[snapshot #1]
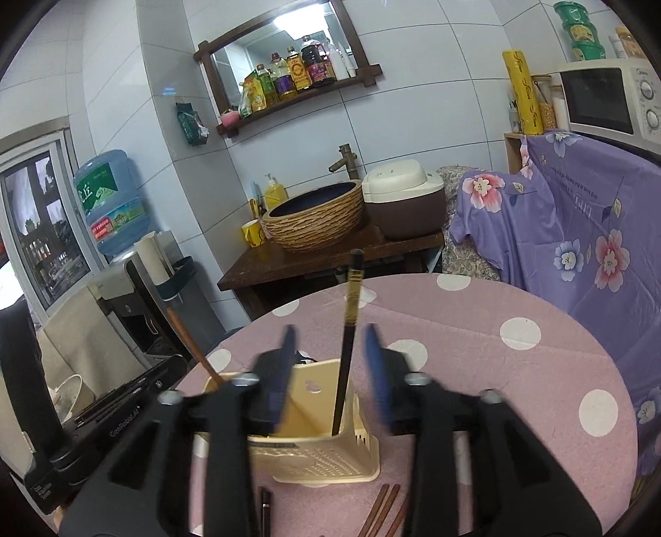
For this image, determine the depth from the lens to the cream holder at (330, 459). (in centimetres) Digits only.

16.3

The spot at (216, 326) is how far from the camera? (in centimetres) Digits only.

106.1

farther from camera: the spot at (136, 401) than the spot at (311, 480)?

No.

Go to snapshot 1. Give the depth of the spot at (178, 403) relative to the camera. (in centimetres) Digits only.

6.5

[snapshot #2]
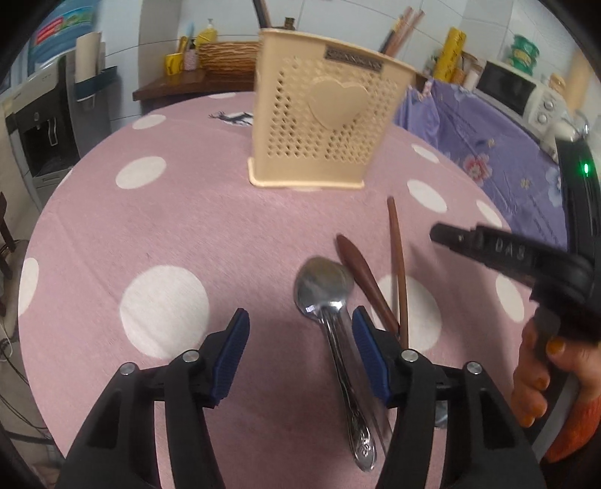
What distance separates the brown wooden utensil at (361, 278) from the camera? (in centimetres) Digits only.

17.1

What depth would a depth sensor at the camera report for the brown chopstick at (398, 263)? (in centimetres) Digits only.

19.2

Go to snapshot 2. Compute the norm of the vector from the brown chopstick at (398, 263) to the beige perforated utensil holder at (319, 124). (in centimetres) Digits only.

14.3

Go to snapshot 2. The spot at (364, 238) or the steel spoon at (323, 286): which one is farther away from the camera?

spot at (364, 238)

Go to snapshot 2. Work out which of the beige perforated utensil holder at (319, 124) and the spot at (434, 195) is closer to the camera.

beige perforated utensil holder at (319, 124)

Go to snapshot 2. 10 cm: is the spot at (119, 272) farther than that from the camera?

Yes.

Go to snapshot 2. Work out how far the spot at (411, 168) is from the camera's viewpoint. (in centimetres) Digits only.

33.9

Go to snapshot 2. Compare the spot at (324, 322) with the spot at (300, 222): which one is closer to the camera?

spot at (324, 322)

